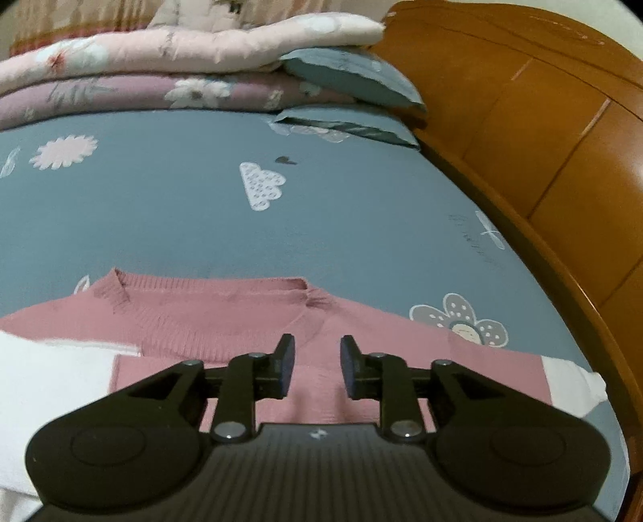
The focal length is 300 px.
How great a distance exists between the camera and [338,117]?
0.72m

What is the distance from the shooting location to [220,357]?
9.23 inches

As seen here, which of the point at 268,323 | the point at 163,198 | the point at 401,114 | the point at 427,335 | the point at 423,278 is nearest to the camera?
the point at 268,323

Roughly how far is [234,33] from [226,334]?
721mm

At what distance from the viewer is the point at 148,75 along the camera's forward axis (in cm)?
52.8

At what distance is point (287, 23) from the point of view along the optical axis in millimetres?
557

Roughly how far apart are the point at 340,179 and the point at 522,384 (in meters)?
0.45

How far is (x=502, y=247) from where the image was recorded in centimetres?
55.2

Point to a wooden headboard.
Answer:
[563,133]

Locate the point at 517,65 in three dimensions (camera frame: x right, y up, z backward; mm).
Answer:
(534, 552, -520)

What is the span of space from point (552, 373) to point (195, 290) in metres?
0.49

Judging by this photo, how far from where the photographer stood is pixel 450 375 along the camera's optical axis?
0.09m

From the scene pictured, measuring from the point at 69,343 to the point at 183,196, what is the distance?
0.25m

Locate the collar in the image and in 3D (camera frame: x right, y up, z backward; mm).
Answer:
(225, 283), at (-92, -12, -289)

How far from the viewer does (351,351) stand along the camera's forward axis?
0.12 m

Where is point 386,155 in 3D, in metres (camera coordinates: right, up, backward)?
(0.173, 0.294, -0.705)

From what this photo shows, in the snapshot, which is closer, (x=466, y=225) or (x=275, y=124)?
(x=466, y=225)

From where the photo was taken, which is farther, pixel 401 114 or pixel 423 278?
pixel 401 114

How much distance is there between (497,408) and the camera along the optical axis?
0.06 meters
